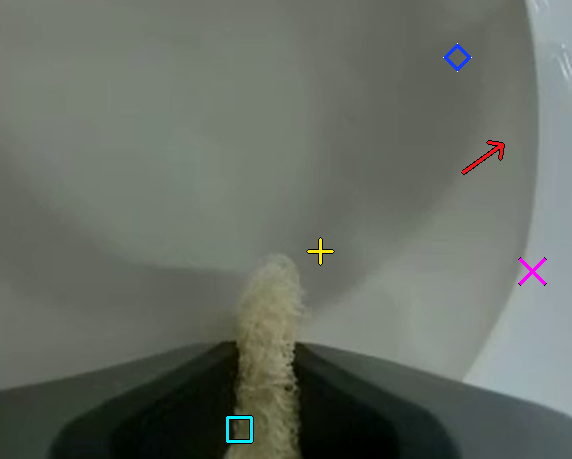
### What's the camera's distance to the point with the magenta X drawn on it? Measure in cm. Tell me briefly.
About 10.7 cm.

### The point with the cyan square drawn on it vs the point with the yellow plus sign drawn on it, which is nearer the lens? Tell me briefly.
The point with the cyan square drawn on it is closer.

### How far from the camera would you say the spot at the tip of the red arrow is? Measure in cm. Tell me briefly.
It's roughly 10.9 cm from the lens.

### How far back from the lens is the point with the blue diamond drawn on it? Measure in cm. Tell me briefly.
The camera is 11.1 cm from the point with the blue diamond drawn on it.

